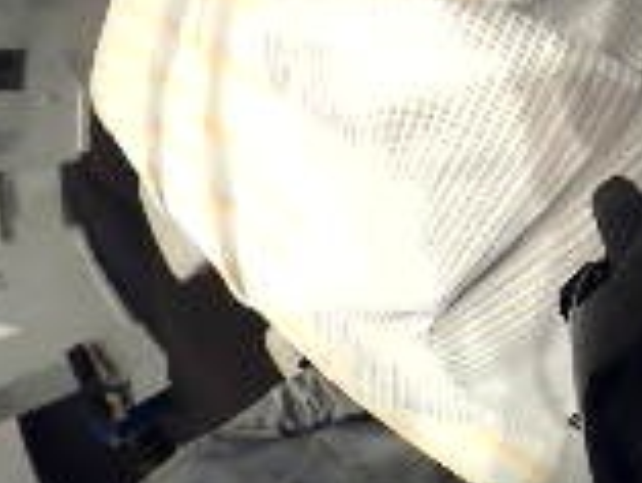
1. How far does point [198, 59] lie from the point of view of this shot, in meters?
0.291
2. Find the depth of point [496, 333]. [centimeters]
15.5
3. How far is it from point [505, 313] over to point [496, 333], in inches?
0.6
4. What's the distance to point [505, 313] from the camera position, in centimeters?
14.9
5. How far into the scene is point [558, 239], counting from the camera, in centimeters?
12.1
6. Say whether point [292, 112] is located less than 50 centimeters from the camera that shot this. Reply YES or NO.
YES
